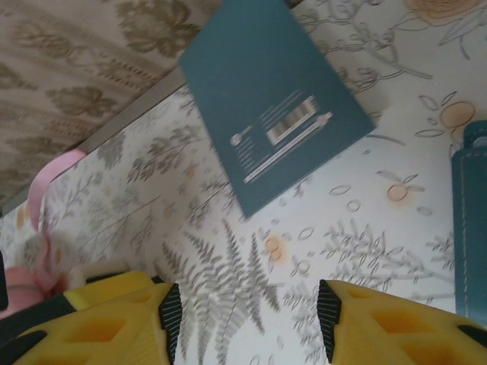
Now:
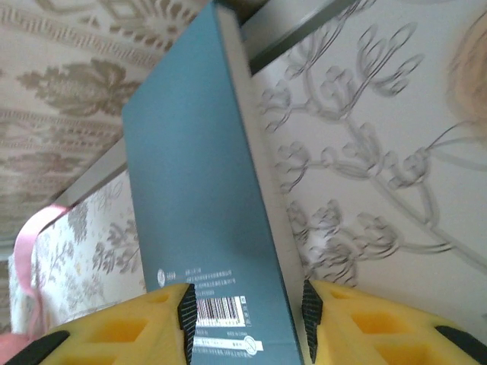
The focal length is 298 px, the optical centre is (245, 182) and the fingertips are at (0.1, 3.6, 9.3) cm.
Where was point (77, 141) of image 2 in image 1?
[124, 79]
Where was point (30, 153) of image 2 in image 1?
[80, 87]
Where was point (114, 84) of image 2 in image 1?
[178, 23]
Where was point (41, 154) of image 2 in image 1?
[88, 89]
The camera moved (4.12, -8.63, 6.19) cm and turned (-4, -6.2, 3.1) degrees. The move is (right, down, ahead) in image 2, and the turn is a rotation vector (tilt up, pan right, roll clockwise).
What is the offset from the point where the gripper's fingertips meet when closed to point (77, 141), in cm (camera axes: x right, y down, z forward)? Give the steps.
In image 1: (124, 79)
Lens distortion: small
Without the rotation = (124, 79) rotated by (4, 6.2, -3.1) degrees = (152, 65)
Shift in y = 65 - 141 = -76 px
Pixels from centre = 65 - 182 = -117 px
Depth = (focal length * move down - pixels from centre * move ahead) / shift = (298 * (-8.63) - (-117) * 6.19) / (-76) = (-2571.74 - (-724.23)) / (-76) = -1847.51 / (-76) = 24.3 cm
Right of the camera = (x - centre x) * depth / focal length = (77 - 245) * 24.3 / 298 = -13.7 cm
Down from the camera = (y - centre y) * depth / focal length = (141 - 182) * 24.3 / 298 = -3.3 cm
From the fingertips = (right, down, depth) - fingertips = (-13.7, -3.3, 24.3) - (0.1, 3.6, 9.3) = (-13.8, -6.9, 15.0) cm
Is that point where the fingertips would close? no
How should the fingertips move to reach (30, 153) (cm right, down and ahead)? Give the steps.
In image 1: (80, 87)
Lens distortion: small
Without the rotation = (80, 87) rotated by (4, 6.2, -3.1) degrees = (111, 77)
Shift in x = 111 - 30 = 81 px
Pixels from centre = 111 - 245 = -134 px
Depth = (focal length * move right - pixels from centre * move ahead) / shift = (298 * 4.12 - (-134) * 6.19) / 81 = (1227.76 - (-829.46)) / 81 = 2057.22 / 81 = 25.4 cm
Right of the camera ~ -18.7 cm
Down from the camera ~ -2.4 cm
From the fingertips = (right, down, depth) - fingertips = (-18.7, -2.4, 25.4) - (0.1, 3.6, 9.3) = (-18.8, -6.0, 16.1) cm
Is that point where the fingertips would close? no
